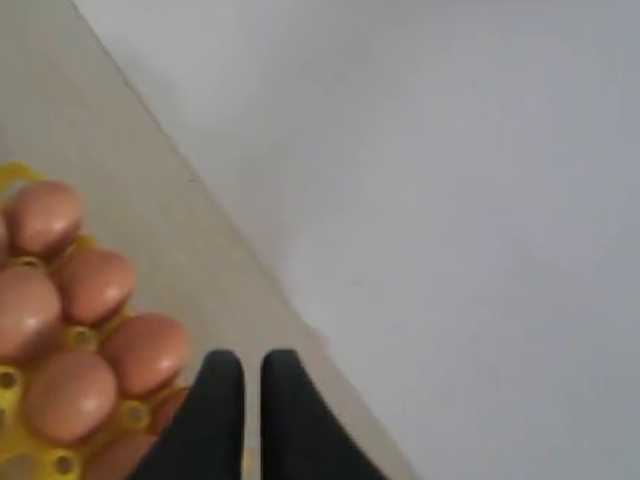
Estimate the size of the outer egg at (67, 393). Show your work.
Physical size ≈ 4.0 cm
Opposite edges: (38, 370), (102, 421)
Apparent size = √((102 − 38)² + (421 − 370)²) = 82 px
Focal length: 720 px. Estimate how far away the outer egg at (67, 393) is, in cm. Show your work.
Distance = focal length × physical size ÷ apparent size = 720 × 4.0 ÷ 82 = 35.1 cm
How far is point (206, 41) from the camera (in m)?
0.574
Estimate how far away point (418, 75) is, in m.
0.473
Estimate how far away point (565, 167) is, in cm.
43.4
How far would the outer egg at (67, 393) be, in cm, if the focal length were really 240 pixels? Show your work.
Distance = focal length × physical size ÷ apparent size = 240 × 4.0 ÷ 82 = 11.7 cm
